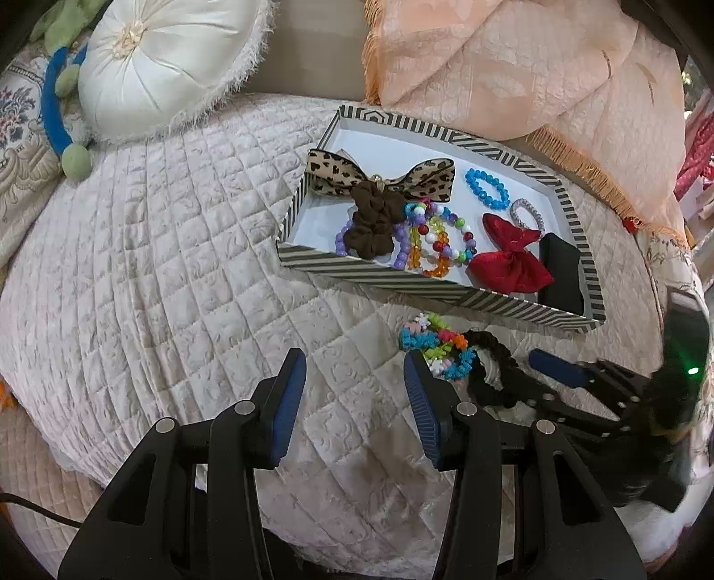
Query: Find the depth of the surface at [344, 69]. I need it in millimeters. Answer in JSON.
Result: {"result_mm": 353}
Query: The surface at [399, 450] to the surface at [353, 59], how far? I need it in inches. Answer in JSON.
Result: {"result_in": 20.5}
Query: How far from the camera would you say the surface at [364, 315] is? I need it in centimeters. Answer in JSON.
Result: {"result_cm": 21.1}
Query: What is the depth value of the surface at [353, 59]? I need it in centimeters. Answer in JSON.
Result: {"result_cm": 33.3}
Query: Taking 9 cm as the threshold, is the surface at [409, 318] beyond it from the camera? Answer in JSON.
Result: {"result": true}
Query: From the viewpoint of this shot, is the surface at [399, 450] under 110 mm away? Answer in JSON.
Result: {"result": false}
